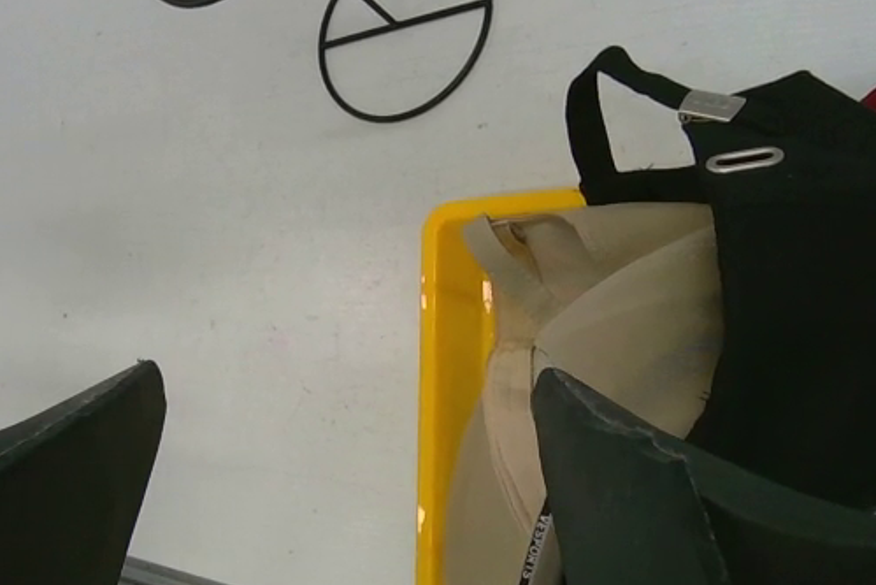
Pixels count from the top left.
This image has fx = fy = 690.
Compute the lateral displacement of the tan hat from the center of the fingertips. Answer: The lateral shift required before the jaws line up with the tan hat is 0.098 m to the right.
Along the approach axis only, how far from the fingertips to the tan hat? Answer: The along-axis distance from the fingertips to the tan hat works out to 0.100 m.
